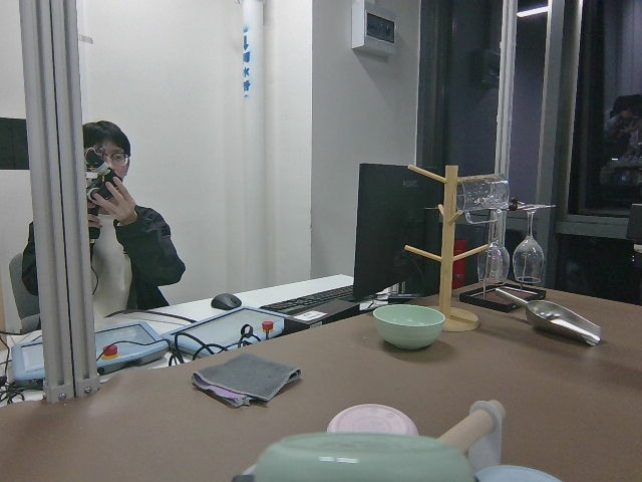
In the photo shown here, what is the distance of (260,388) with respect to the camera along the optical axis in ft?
2.23

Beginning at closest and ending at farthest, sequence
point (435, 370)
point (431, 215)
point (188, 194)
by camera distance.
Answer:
point (435, 370)
point (431, 215)
point (188, 194)

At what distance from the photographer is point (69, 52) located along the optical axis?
1.979 feet

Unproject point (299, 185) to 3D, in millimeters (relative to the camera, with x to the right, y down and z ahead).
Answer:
(-122, -325, 2594)

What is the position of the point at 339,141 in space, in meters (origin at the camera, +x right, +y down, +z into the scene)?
(0.102, -0.579, 2.634)

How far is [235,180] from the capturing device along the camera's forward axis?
2.83m

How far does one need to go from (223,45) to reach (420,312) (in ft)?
7.71

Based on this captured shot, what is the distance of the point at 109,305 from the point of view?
4.466 ft

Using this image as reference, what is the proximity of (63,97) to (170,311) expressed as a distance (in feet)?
2.97

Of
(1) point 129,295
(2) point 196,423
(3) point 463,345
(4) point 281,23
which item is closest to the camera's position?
(2) point 196,423

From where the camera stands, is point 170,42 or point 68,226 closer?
point 68,226

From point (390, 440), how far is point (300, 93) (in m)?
2.53

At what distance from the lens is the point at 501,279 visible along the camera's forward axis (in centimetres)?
124.9

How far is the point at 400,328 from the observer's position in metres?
0.83

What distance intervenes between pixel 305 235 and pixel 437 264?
1.38 metres

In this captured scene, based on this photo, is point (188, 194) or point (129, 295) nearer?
point (129, 295)

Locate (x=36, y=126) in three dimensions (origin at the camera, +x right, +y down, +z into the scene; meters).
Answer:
(-0.363, -0.150, 0.592)

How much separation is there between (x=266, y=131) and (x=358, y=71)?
626 millimetres

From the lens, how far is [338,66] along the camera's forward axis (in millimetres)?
2554

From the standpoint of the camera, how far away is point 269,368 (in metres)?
0.75

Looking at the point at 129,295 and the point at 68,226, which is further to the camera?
the point at 129,295

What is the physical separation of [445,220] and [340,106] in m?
1.77

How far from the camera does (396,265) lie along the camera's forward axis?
1.25m
